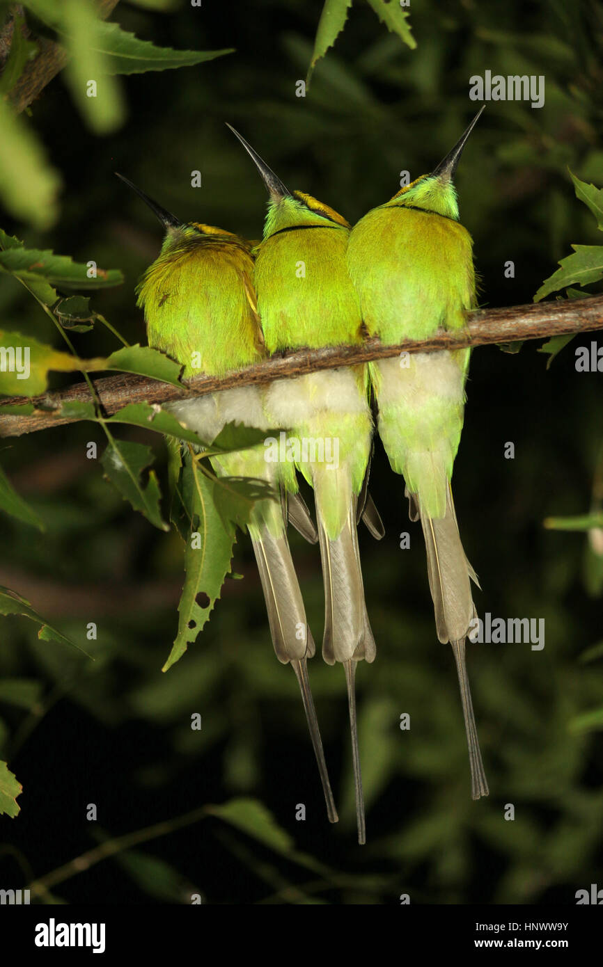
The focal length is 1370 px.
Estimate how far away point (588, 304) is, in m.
0.430
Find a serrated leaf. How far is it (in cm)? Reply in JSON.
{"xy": [200, 558], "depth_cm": 42.2}
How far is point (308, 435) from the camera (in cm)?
49.4
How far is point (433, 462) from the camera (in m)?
0.497
